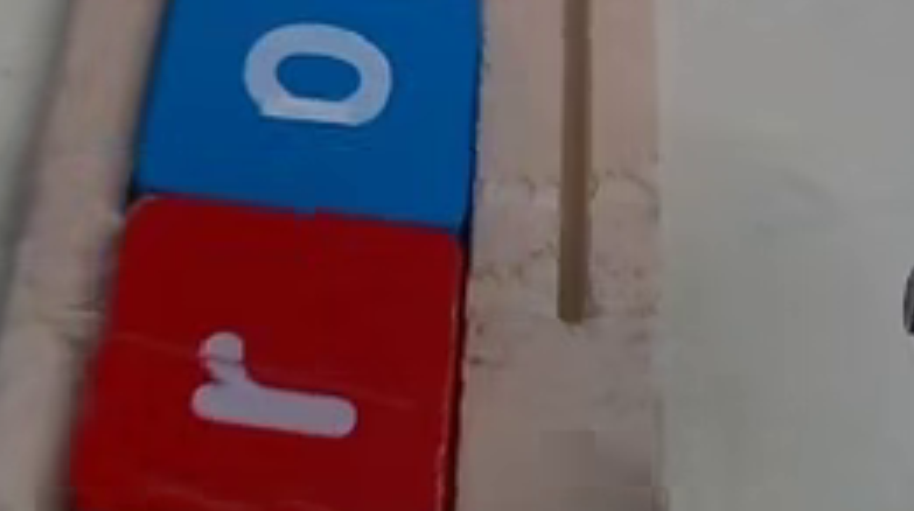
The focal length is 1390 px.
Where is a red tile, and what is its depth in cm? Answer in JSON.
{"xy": [271, 372], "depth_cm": 11.7}
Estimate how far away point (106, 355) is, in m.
0.117
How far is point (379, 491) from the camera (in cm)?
11.3
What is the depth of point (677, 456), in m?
0.120
